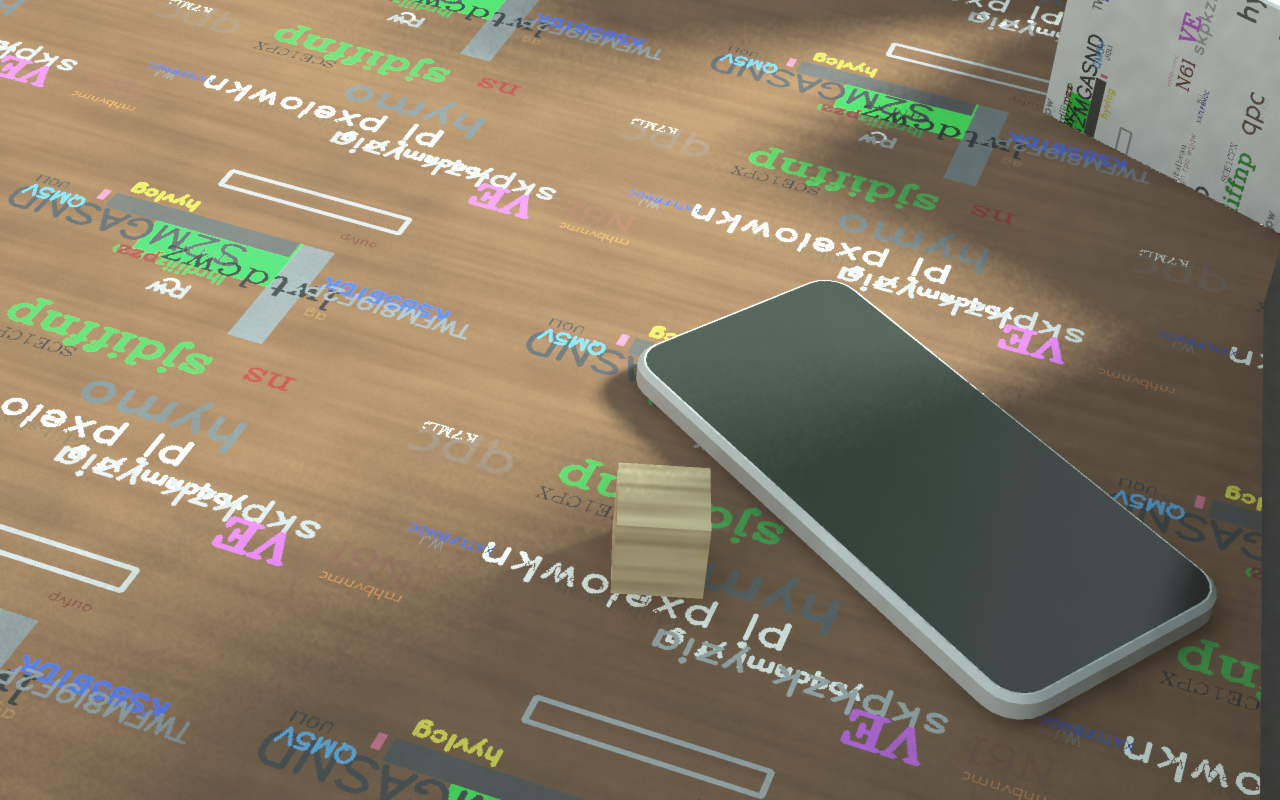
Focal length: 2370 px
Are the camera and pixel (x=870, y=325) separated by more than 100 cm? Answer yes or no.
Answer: no
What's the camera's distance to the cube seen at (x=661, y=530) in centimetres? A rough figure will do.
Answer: 54
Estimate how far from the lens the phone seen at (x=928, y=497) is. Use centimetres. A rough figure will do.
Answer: 58
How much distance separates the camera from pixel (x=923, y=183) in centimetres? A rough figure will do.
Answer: 70
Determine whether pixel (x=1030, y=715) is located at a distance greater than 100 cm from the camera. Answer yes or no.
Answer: no
